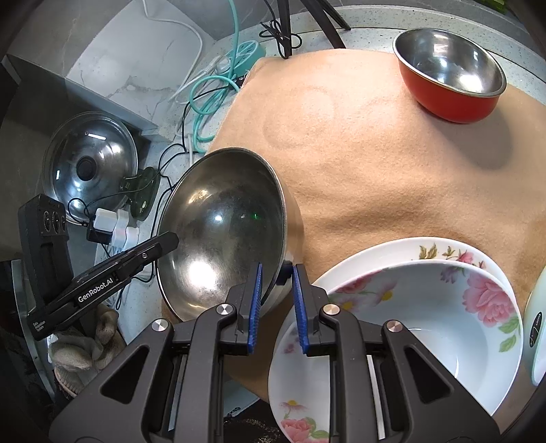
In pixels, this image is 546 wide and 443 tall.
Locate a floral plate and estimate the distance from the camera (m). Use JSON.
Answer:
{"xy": [392, 248], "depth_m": 0.118}

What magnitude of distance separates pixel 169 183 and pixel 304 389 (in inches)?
15.54

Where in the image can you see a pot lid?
(90, 159)

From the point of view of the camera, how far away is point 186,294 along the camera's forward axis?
172 mm

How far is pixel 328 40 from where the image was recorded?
268 millimetres

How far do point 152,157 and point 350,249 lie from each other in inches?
20.63

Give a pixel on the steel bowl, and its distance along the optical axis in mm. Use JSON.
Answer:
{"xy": [222, 234], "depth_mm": 190}

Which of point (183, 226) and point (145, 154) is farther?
point (145, 154)

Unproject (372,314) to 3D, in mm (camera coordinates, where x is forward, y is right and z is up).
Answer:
(110, 60, -60)

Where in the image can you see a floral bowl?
(409,327)

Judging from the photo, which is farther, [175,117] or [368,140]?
[175,117]

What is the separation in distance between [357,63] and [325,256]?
0.739ft

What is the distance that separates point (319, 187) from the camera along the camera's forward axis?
0.18m

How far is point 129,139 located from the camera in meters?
0.45

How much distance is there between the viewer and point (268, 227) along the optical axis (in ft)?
0.53

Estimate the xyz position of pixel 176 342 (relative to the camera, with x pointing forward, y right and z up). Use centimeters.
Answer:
(6.3, -3.6, -4.7)

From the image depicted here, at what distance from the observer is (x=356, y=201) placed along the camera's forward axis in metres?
0.16

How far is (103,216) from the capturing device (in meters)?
0.35

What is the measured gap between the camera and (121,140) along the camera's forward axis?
437 millimetres

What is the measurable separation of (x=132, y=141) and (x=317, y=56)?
49.3cm

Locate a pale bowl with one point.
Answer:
[537, 327]

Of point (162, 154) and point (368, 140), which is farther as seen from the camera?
point (162, 154)
